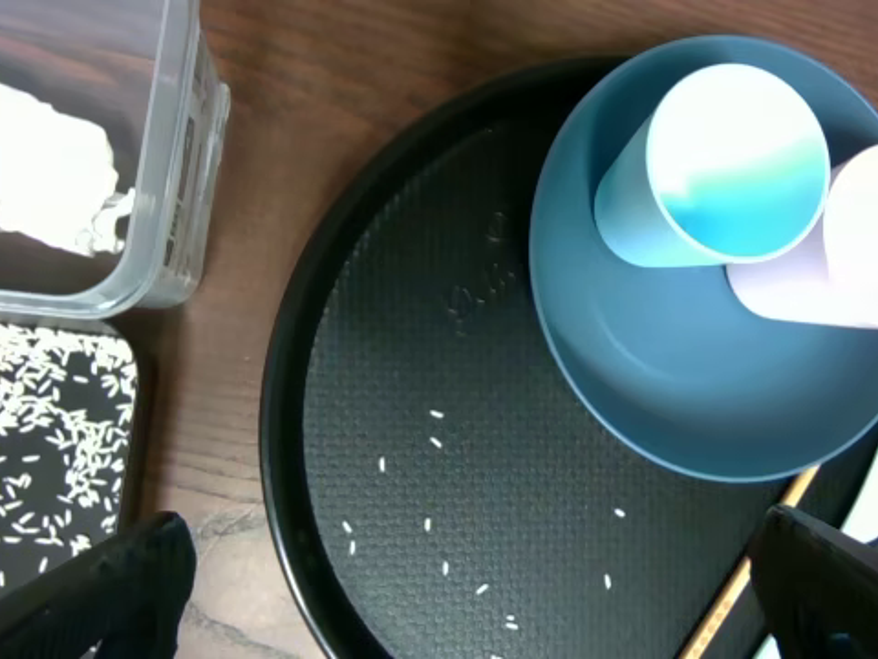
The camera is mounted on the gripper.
Prompt: Suppose the light-blue cup is pushed on its right side, camera view. Does it slide toward the white tissue?
A: yes B: no
Response: A

Prompt: Keeping the light-blue cup visible while masking the white tissue, from which side of the image should a card slide in: right or left?
A: left B: right
Response: A

